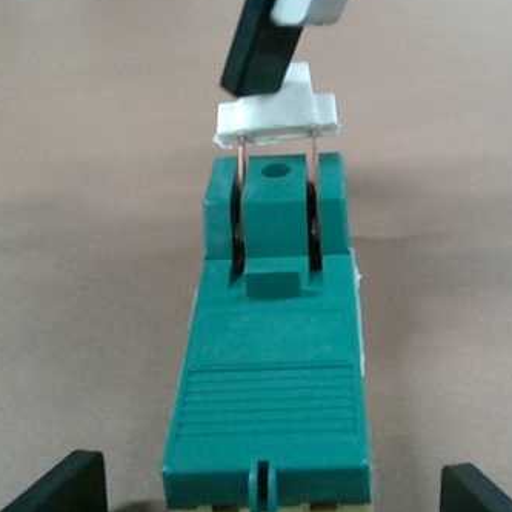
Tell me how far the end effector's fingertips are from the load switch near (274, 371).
4.3 cm

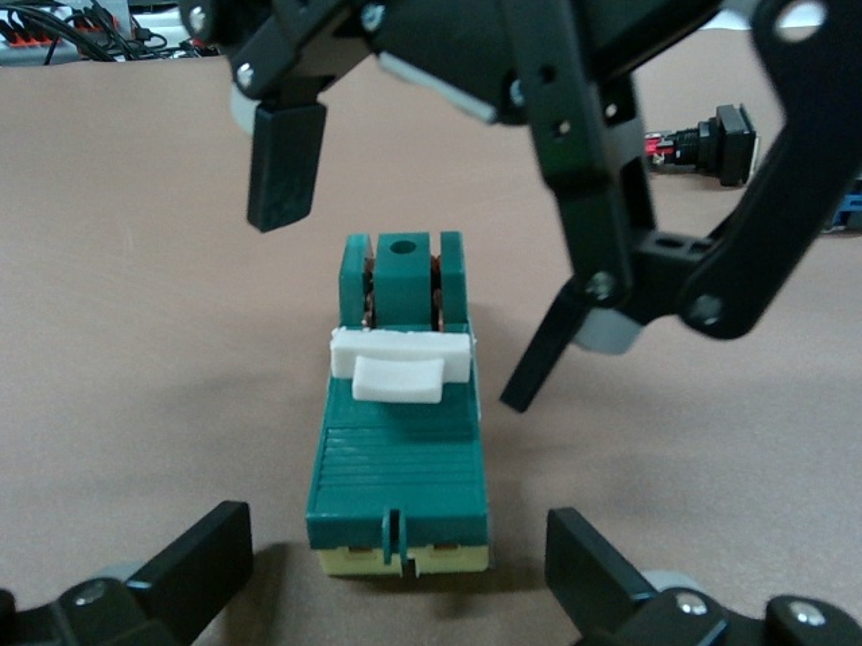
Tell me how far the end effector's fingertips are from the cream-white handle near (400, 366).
5.9 cm

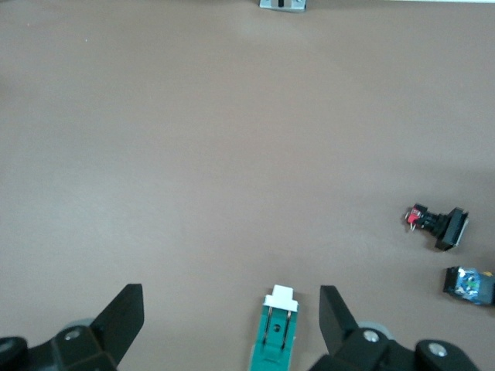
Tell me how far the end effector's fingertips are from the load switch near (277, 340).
21.1 cm

